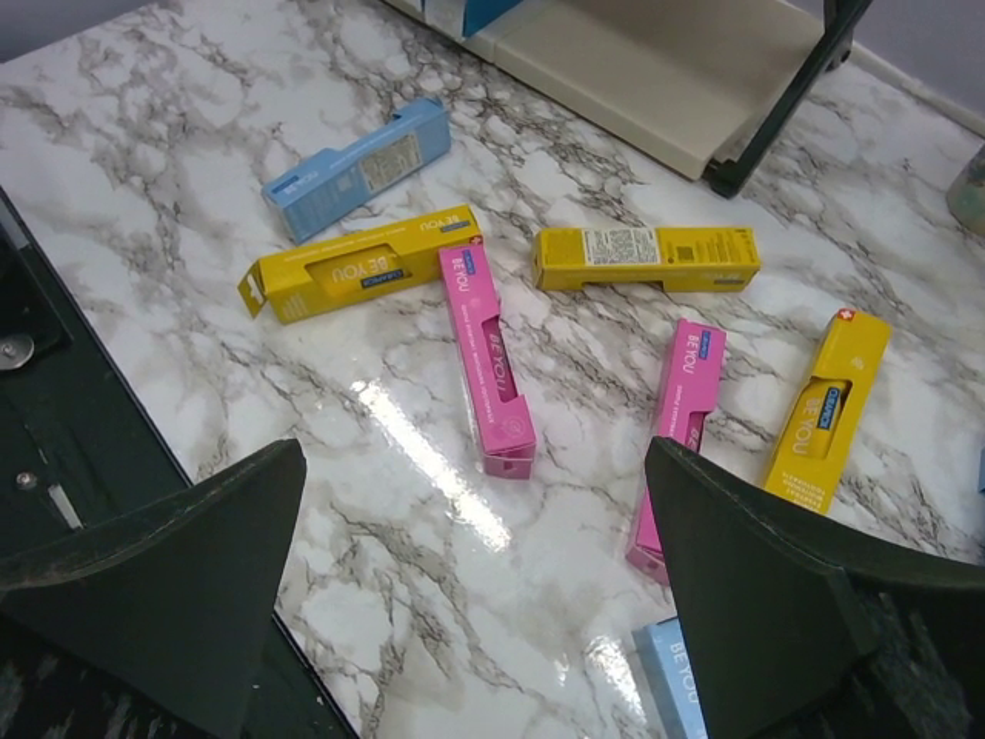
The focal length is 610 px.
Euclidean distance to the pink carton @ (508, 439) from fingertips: 21.9cm.
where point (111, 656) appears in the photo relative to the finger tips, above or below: Below.
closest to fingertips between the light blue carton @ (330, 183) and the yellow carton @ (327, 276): The yellow carton.
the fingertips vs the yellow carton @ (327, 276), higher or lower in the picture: Lower.
